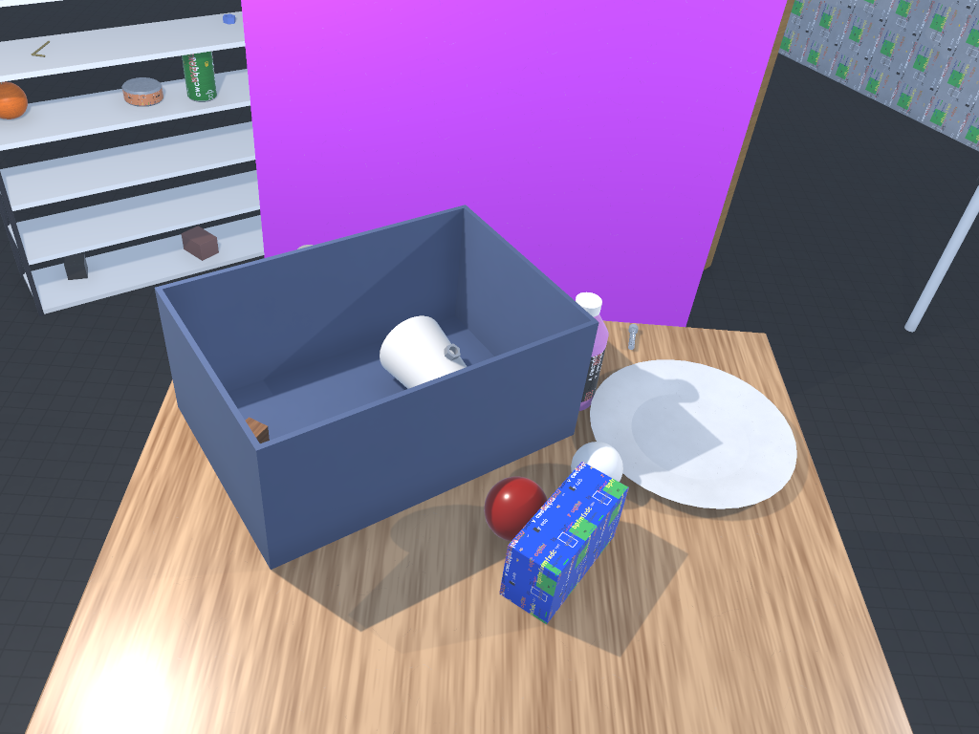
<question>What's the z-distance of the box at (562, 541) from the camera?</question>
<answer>I'd estimate 81.1 centimetres.</answer>
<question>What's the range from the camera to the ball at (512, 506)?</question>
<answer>It's roughly 86.2 centimetres from the lens.</answer>
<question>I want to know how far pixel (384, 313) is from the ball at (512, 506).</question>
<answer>Estimated: 34.8 centimetres.</answer>
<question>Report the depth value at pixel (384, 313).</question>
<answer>109.7 centimetres.</answer>
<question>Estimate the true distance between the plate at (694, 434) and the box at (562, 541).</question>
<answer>About 30.4 centimetres.</answer>
